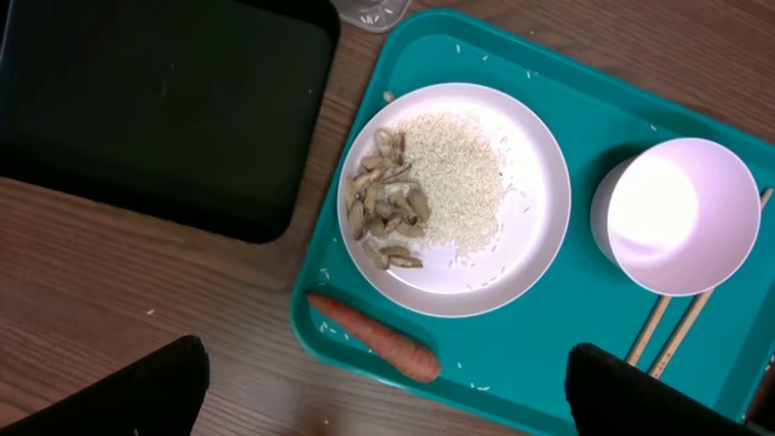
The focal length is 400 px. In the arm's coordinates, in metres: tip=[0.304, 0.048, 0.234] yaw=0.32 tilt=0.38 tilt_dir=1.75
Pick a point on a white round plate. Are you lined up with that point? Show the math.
White round plate: pixel (466, 288)
Going straight down, the gripper lands at: (372, 236)
Gap right in the picture ≈ 0.081 m
Gap up in the picture ≈ -0.046 m
Picture right, in the arm's axes = (cos(yaw), sin(yaw)) = (cos(0.32), sin(0.32)) = (0.949, 0.315)
Picture up, in the arm's axes = (-sin(yaw), cos(yaw)) = (-0.315, 0.949)
Move = gap right × picture right + gap up × picture up = 0.081 × (0.949, 0.315) + (-0.046) × (-0.315, 0.949) = (0.091, -0.018) m
New position = tip + move = (0.304, 0.048) + (0.091, -0.018) = (0.395, 0.030) m
Length of the move = √(0.091² + (-0.018)²) = 0.093 m
Lined up (within 0.02 m)? 0.093 ≥ 0.02, so no
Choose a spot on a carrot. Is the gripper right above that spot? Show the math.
Carrot: pixel (413, 359)
Going straight down, the gripper lands at: (372, 236)
Gap right in the picture ≈ 0.034 m
Gap up in the picture ≈ -0.099 m
Picture right, in the arm's axes = (cos(yaw), sin(yaw)) = (cos(0.32), sin(0.32)) = (0.949, 0.315)
Picture up, in the arm's axes = (-sin(yaw), cos(yaw)) = (-0.315, 0.949)
Move = gap right × picture right + gap up × picture up = 0.034 × (0.949, 0.315) + (-0.099) × (-0.315, 0.949) = (0.063, -0.083) m
New position = tip + move = (0.304, 0.048) + (0.063, -0.083) = (0.367, -0.035) m
Length of the move = √(0.063² + (-0.083)²) = 0.104 m
Lined up (within 0.02 m)? 0.104 ≥ 0.02, so no
